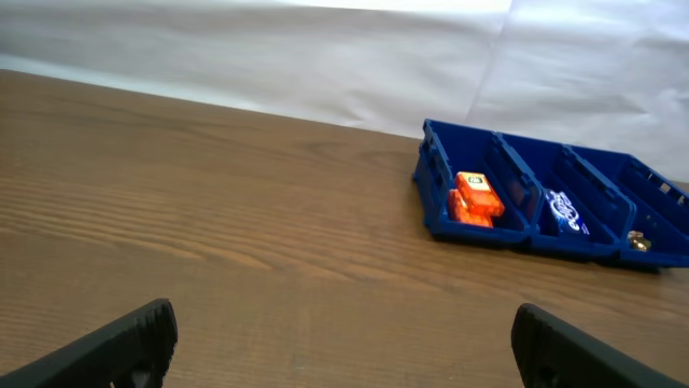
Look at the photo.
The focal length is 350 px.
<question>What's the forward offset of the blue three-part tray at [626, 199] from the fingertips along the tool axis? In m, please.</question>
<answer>0.268 m</answer>
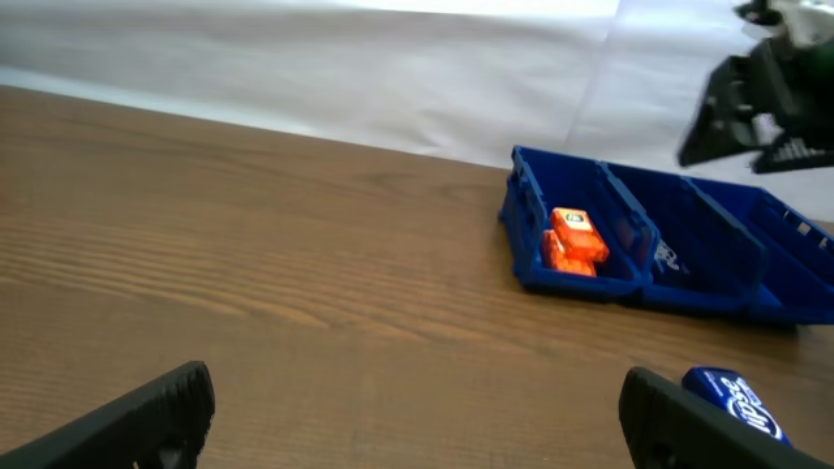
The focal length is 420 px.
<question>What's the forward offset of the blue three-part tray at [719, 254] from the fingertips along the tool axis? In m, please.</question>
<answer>0.297 m</answer>
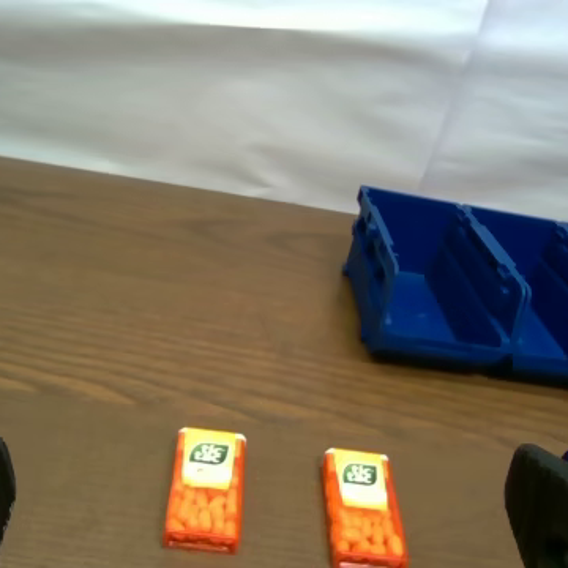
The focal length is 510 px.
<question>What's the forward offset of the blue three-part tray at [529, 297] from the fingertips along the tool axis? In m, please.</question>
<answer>0.260 m</answer>
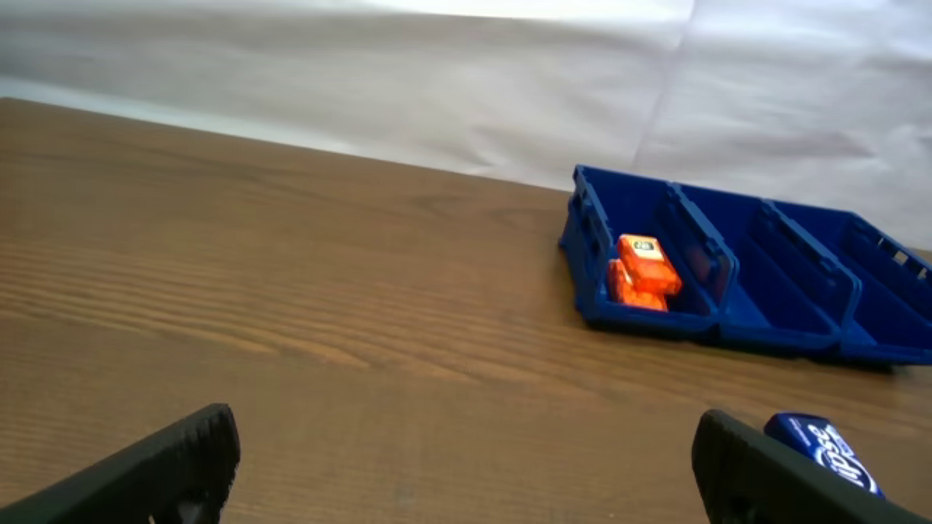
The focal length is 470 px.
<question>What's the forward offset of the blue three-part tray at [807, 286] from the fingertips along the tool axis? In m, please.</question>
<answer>0.294 m</answer>
